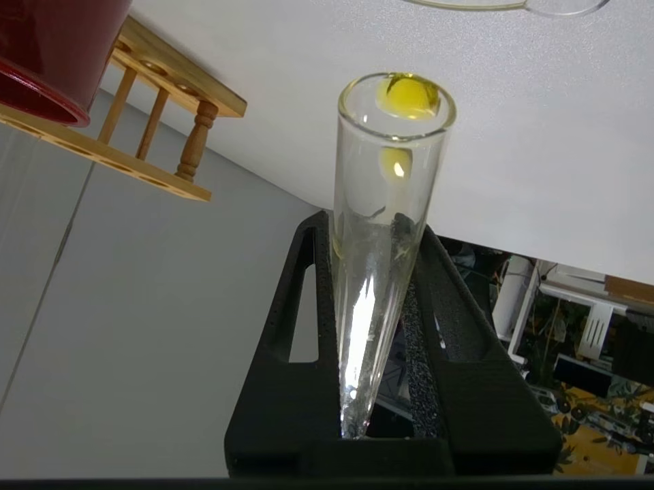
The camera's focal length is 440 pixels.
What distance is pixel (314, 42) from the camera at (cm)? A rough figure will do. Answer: About 22 cm.
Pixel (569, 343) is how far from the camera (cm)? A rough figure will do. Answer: I'd say 305 cm.
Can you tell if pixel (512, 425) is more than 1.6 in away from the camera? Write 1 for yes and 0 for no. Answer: 1
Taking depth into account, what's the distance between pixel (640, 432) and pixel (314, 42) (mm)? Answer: Somewhere around 3334 mm.
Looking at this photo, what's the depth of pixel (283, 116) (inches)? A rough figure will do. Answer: I'd estimate 14 in.
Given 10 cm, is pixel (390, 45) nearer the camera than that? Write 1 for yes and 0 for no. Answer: 0
